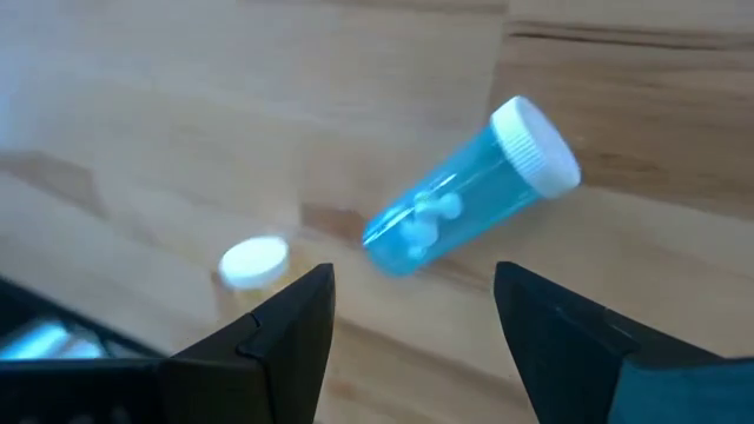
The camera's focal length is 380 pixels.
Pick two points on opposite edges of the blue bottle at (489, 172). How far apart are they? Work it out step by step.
Actual span ~ 7.2 cm
Endpoints: (361, 243), (560, 133)
Span in the image = sqrt((560 - 361)**2 + (243 - 133)**2) = 227 px
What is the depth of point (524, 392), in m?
0.155
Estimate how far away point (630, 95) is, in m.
0.096
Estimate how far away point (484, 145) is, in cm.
10.0
